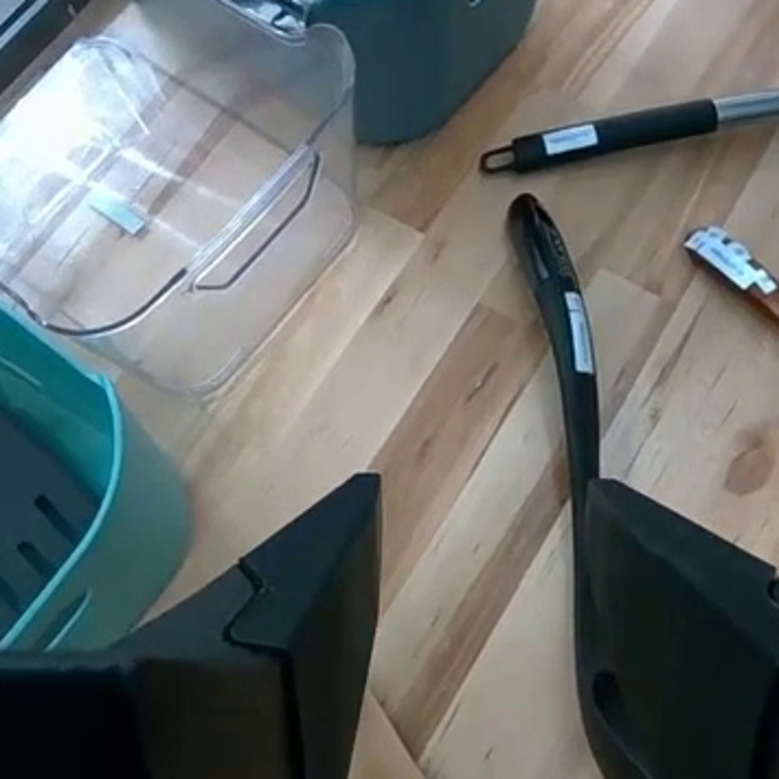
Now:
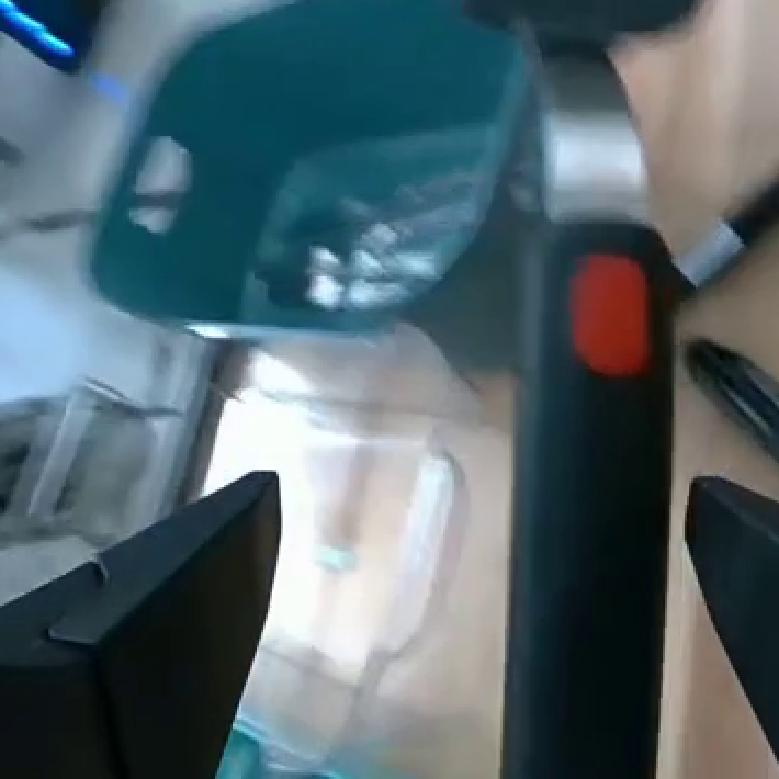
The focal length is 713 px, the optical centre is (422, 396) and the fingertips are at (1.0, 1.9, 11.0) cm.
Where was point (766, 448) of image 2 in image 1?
[536, 293]
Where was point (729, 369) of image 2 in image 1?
[541, 227]
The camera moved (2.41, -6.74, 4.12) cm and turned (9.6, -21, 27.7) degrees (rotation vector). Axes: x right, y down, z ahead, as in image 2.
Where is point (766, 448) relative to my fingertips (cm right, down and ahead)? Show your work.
In image 1: (536, 293)
Lens distortion: small
Without the rotation = (536, 293) rotated by (-9.6, 21, -27.7) degrees = (777, 292)
Shift in y = 292 - 448 = -156 px
Pixels from centre = 292 - 396 = -104 px
Depth = (focal length * move down - pixels from centre * move ahead) / shift = (713 * (-6.74) - (-104) * 4.12) / (-156) = (-4805.62 - (-428.48)) / (-156) = -4377.14 / (-156) = 28.1 cm
Right of the camera ≈ 13.7 cm
Down from the camera ≈ 2.1 cm
Offset = (right, down, depth) - fingertips = (13.7, 2.1, 28.1) - (1.0, 1.9, 11.0) = (12.7, 0.2, 17.1) cm
Would the fingertips close on that exact spot? no
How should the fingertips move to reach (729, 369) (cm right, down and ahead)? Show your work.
In image 1: (541, 227)
Lens distortion: small
Without the rotation = (541, 227) rotated by (-9.6, 21, -27.7) degrees = (744, 230)
Shift in y = 230 - 369 = -139 px
Pixels from centre = 230 - 396 = -166 px
Depth = (focal length * move down - pixels from centre * move ahead) / shift = (713 * (-6.74) - (-166) * 4.12) / (-139) = (-4805.62 - (-683.92)) / (-139) = -4121.7 / (-139) = 29.7 cm
Right of the camera = (x - centre x) * depth / focal length = (729 - 422) * 29.7 / 713 = 12.8 cm
Down from the camera = (y - centre y) * depth / focal length = (369 - 396) * 29.7 / 713 = -1.1 cm
Offset = (right, down, depth) - fingertips = (12.8, -1.1, 29.7) - (1.0, 1.9, 11.0) = (11.8, -3.0, 18.7) cm
Would the fingertips close on that exact spot? no
